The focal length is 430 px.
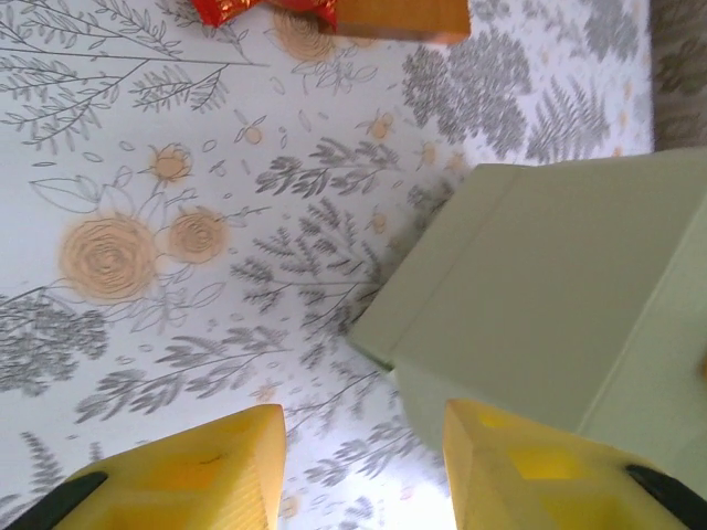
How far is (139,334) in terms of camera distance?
212 mm

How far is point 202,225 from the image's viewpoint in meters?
0.227

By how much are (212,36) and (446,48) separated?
0.179m

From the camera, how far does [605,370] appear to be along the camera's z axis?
15.6 cm

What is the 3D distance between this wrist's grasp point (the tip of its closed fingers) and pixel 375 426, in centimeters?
21.9

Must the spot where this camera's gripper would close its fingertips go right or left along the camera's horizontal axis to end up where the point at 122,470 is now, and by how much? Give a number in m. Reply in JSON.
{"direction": "left", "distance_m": 0.038}

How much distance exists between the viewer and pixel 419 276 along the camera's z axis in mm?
260

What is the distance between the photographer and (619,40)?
47.4 cm

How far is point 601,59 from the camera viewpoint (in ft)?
1.489

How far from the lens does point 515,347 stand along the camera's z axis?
187mm

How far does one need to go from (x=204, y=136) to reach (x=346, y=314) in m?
0.135

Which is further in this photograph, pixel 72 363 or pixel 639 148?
pixel 639 148

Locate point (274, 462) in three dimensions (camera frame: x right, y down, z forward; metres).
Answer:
(-0.016, 0.039, 0.085)

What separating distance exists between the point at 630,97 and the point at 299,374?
49.6cm

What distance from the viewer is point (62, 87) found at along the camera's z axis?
0.621ft

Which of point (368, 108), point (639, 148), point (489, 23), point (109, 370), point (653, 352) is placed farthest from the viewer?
point (639, 148)

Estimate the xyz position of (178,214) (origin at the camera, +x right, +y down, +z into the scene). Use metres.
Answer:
(-0.092, -0.026, 0.219)

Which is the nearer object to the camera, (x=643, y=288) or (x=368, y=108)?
(x=643, y=288)

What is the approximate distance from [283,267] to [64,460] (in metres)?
0.140

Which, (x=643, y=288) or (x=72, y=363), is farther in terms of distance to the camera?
(x=72, y=363)

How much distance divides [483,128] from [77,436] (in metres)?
0.338

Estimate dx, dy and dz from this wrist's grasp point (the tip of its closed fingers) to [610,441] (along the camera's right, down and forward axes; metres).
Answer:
(0.088, 0.028, 0.058)

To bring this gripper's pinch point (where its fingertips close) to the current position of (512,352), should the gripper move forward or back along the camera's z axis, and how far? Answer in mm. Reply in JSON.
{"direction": "forward", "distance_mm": 92}

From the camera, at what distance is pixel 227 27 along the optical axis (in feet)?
0.752

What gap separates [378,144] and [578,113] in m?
0.262

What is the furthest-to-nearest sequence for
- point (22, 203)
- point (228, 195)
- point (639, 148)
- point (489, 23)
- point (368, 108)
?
point (639, 148) → point (489, 23) → point (368, 108) → point (228, 195) → point (22, 203)

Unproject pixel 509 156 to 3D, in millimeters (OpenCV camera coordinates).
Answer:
(132, -95, 371)
